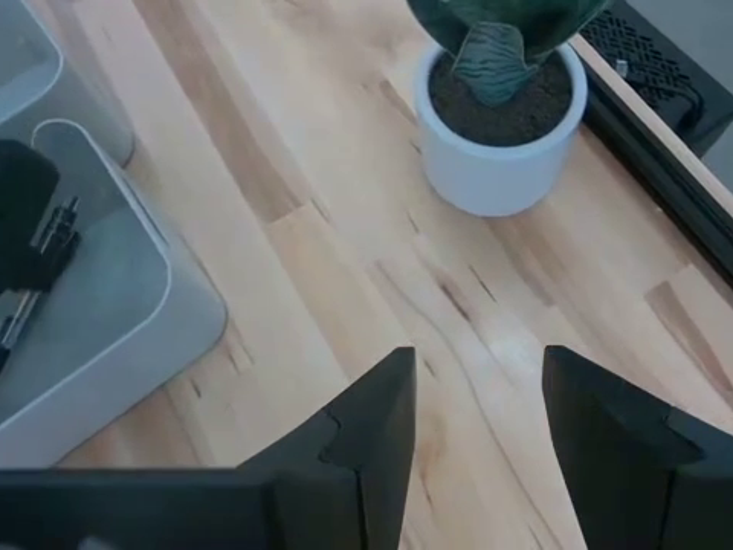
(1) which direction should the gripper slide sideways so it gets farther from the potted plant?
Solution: left
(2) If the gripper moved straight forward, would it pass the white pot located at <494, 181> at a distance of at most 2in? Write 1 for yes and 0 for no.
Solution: 1
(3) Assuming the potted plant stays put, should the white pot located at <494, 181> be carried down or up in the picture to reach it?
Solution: up
